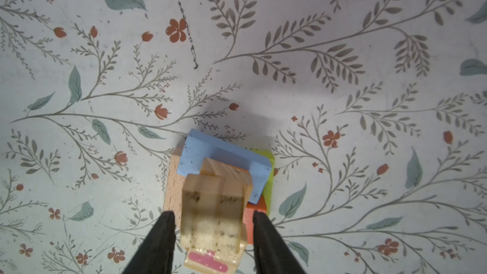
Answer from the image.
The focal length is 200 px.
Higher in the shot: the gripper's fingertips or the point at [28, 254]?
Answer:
the gripper's fingertips
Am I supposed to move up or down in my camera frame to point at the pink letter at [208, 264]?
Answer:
down
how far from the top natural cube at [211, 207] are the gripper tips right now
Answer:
0.8 cm
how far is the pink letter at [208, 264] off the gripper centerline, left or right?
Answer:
left by 0.2 cm
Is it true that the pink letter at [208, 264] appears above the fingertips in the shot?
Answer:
no
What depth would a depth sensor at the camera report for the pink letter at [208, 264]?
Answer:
11.7 cm
